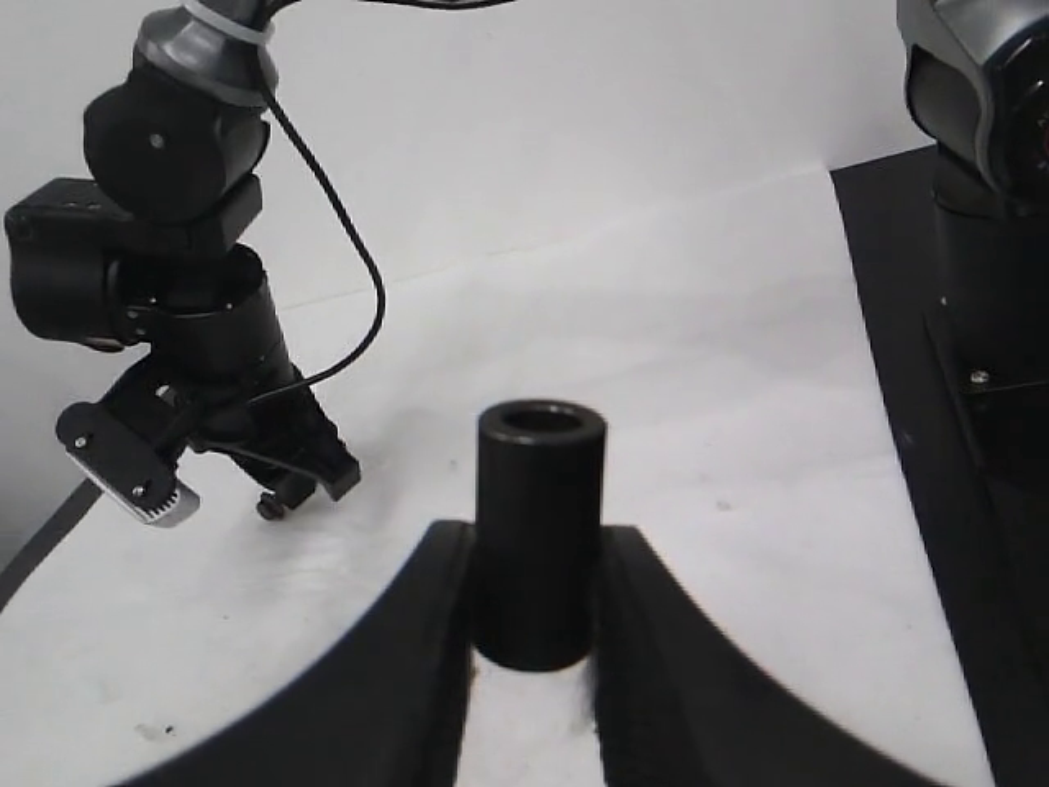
1. What width must the gripper clear to close on the black sleeve (inches)?
0.7
2. What is the maximum extent of the black sleeve (inches)?
1.4
3. Compute the depth of the black sleeve in camera coordinates. I need it in inches.
4.1
